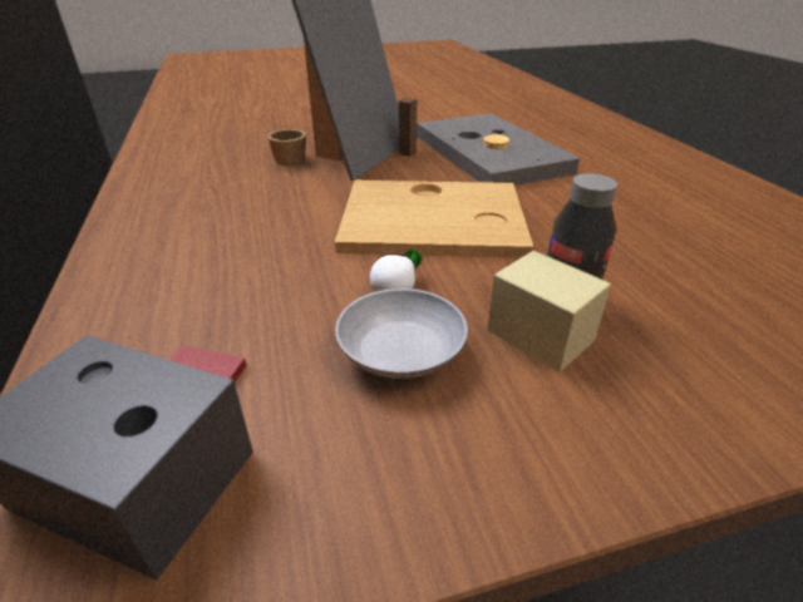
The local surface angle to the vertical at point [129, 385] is 90°.
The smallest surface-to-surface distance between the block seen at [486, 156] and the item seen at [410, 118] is 1.2 in.
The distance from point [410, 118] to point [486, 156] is 4.5 in.
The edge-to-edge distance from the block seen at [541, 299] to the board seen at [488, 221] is 3.0 in.
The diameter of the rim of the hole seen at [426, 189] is 1.4 in.
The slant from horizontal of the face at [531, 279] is 0°.
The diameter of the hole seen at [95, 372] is 0.7 in.
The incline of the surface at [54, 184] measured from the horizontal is 90°.
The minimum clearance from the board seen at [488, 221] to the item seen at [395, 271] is 1.2 in.
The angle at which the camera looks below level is 36°.
